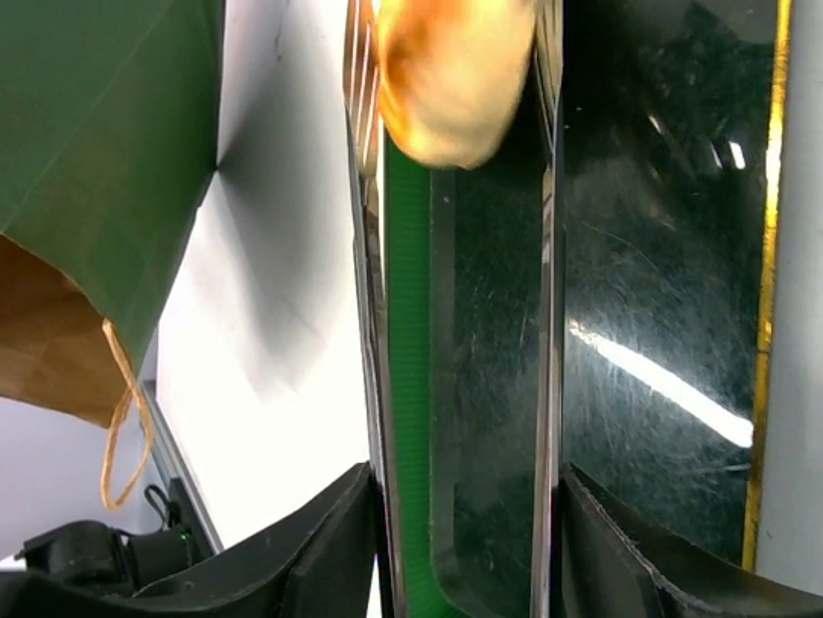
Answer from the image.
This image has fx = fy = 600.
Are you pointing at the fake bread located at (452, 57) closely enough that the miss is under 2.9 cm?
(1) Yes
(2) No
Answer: 2
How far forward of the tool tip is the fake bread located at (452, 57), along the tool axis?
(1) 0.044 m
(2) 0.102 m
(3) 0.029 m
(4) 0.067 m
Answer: 2
